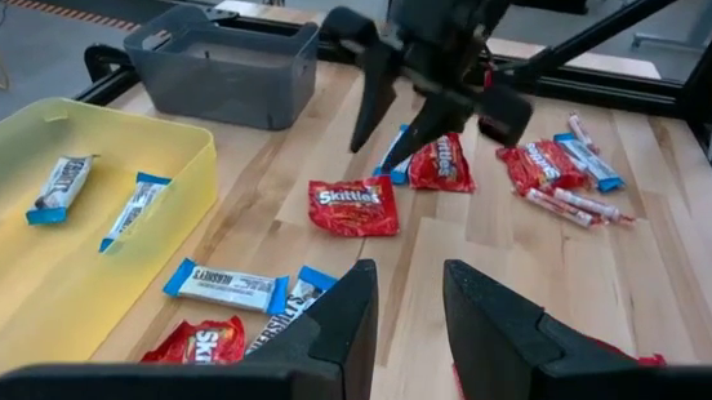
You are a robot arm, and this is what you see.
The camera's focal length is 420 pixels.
Depth of the spot at pixel [52, 31] from the viewer?
a: 32.3cm
b: 65.5cm
c: 270.1cm
d: 133.0cm
c

What's the difference between how far the spot at pixel [584, 107] is and how far the spot at pixel [630, 274] is from the camera?
a: 20.6cm
b: 12.3cm
c: 4.4cm
d: 7.3cm
a

State how much farther from the camera the spot at pixel [633, 134] is than the spot at pixel [23, 342].
a: 16.2cm
b: 28.2cm
c: 9.3cm
b

Given the spot at pixel [196, 207] and the spot at pixel [577, 398], return the one closer to the camera.
a: the spot at pixel [196, 207]
b: the spot at pixel [577, 398]
b

Q: distance between the spot at pixel [633, 134] and the spot at pixel [52, 31]?
a: 329.9cm
b: 198.7cm
a

